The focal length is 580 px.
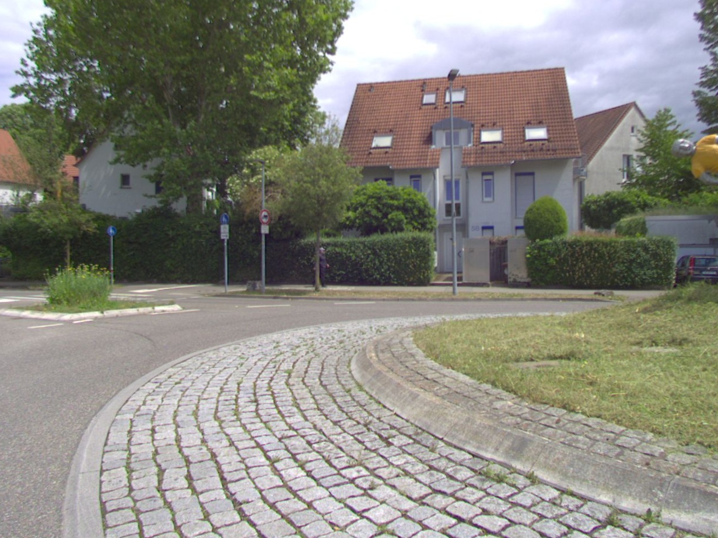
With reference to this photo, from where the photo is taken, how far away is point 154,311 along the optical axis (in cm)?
1600

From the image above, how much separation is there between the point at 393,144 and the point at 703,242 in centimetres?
1603

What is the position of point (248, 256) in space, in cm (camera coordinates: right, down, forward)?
(-530, -60, 2785)

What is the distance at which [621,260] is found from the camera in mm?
24018

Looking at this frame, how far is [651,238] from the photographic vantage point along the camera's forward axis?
2401cm

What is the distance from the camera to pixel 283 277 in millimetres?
27593

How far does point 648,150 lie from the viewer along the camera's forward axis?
4406 cm

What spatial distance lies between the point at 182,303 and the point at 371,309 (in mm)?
6771

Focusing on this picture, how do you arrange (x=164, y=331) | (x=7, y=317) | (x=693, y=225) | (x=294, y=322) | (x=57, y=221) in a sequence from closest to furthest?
(x=164, y=331) → (x=294, y=322) → (x=7, y=317) → (x=57, y=221) → (x=693, y=225)

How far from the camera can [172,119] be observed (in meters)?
31.4

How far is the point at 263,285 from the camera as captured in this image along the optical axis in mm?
24922

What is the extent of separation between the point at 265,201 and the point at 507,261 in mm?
11732

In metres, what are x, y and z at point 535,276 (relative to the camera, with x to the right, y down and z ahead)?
(7.52, 0.29, 24.84)

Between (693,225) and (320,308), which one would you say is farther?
(693,225)

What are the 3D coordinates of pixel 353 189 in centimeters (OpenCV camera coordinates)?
(-21, -283, 2124)

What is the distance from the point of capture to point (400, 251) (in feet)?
85.4

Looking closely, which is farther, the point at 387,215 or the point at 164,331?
the point at 387,215

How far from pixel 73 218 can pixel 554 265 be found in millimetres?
21273

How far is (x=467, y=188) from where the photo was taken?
97.8 feet

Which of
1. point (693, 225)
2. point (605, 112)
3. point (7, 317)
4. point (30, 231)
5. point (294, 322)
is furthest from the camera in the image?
point (605, 112)

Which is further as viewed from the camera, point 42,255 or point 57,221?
point 42,255

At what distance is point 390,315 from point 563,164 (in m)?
18.4

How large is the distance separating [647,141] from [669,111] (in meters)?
2.62
